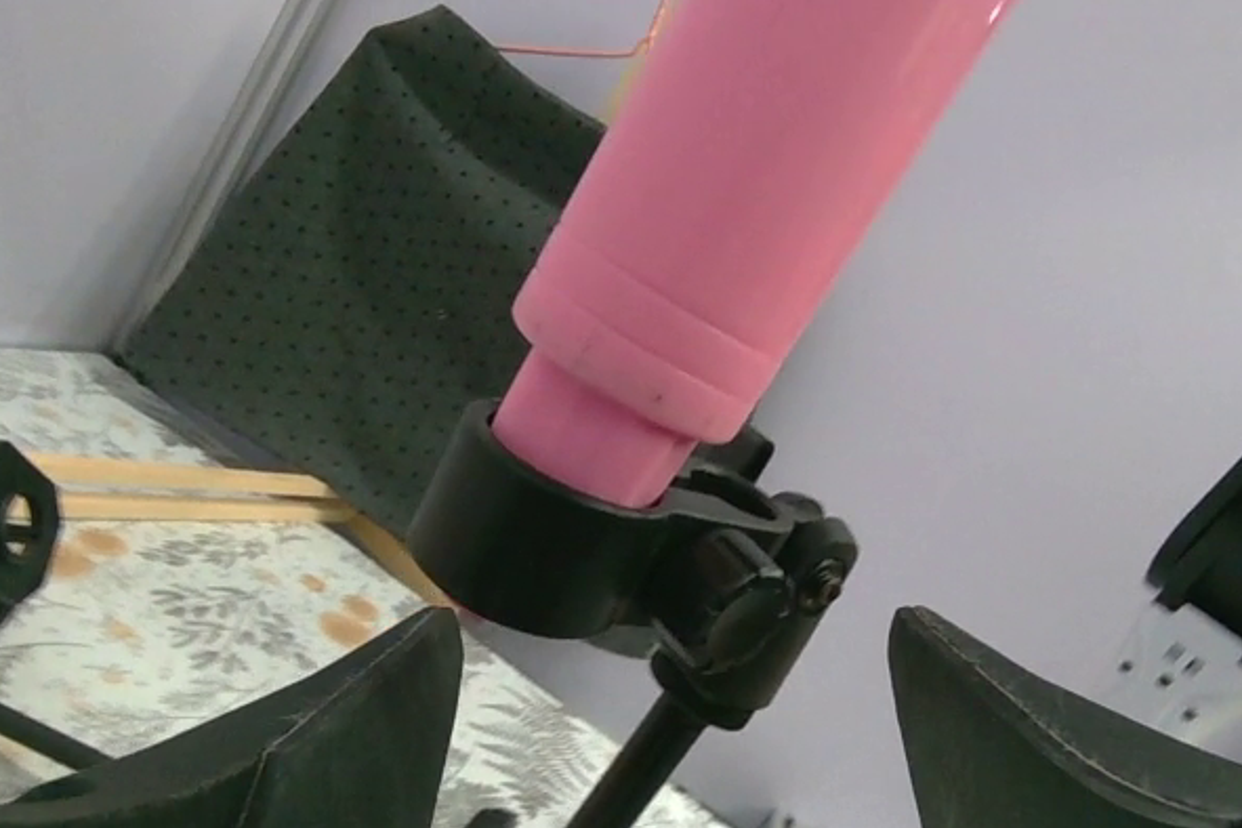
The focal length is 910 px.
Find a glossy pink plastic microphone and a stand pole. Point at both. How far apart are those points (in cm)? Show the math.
Glossy pink plastic microphone: at (789, 97), depth ~ 9.6 cm
Stand pole: at (671, 728), depth ~ 15.4 cm
Offset across the image ~ 8.3 cm
Depth offset = 15.4 - 9.6 = 5.8 cm
Total distance = sqrt(offset across the image**2 + depth offset**2) = sqrt(8.3**2 + 5.8**2) = 10.1 cm
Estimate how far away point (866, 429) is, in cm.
74.5
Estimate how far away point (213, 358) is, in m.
0.73
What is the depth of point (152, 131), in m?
0.73
